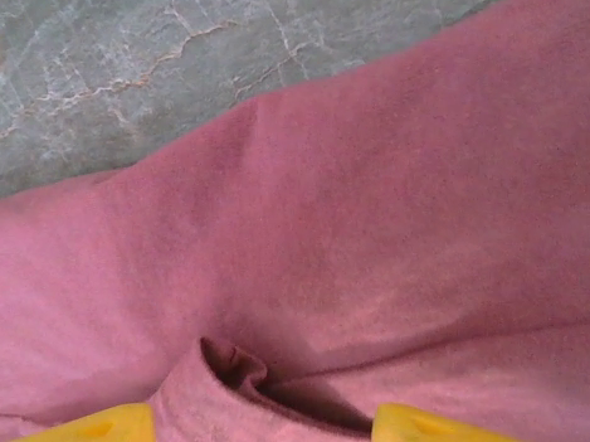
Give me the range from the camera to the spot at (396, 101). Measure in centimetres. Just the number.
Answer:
9.1
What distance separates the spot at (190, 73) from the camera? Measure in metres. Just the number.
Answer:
0.127
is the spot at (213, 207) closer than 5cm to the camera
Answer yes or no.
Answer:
No.
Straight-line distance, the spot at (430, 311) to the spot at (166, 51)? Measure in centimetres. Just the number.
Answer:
9.1
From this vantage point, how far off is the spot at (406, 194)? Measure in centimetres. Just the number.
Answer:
9.3
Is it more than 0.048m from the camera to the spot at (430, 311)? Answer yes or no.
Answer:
Yes.
